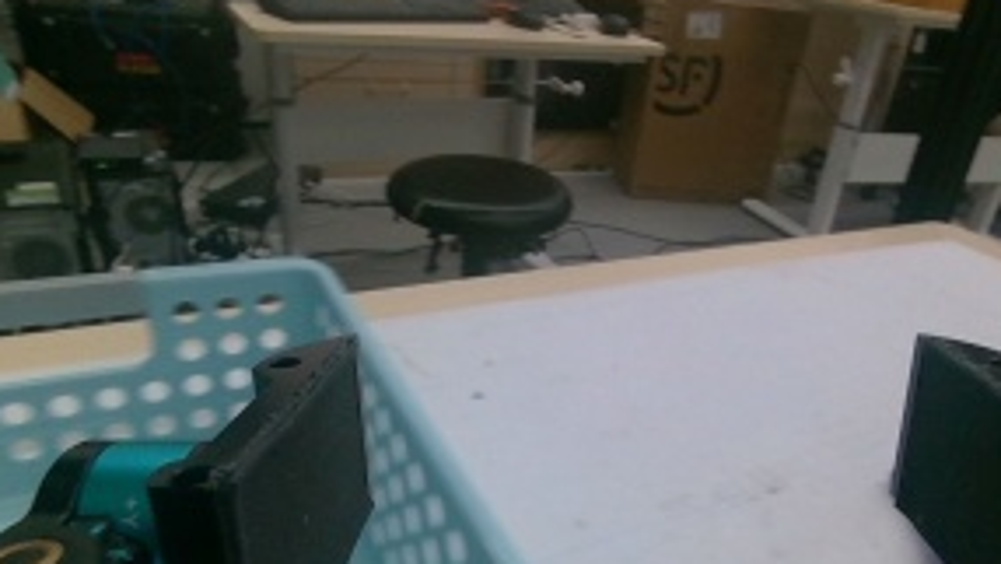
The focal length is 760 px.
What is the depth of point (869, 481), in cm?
35.9
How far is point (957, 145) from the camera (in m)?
1.403
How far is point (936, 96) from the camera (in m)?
1.409
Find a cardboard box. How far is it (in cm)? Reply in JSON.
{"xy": [708, 96], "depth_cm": 256.9}
